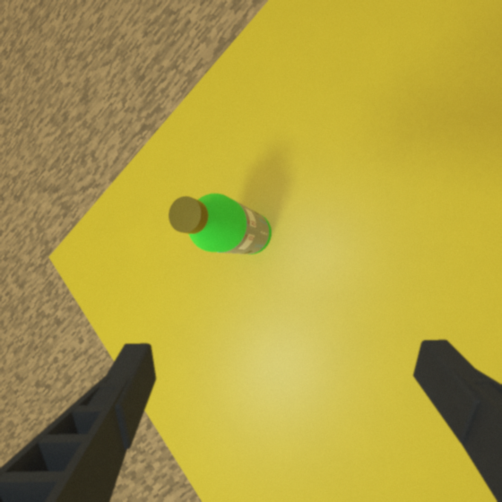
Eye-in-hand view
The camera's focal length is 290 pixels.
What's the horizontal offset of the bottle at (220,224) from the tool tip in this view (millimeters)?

About 35 millimeters to the left, I think.

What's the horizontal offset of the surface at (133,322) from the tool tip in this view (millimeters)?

About 193 millimeters to the left, I think.

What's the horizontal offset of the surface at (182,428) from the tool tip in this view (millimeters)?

About 109 millimeters to the left, I think.

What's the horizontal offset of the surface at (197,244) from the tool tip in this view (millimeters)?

About 60 millimeters to the left, I think.

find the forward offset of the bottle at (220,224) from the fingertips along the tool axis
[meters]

Around 0.178 meters to go.

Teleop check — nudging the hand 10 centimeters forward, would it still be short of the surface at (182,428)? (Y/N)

Y

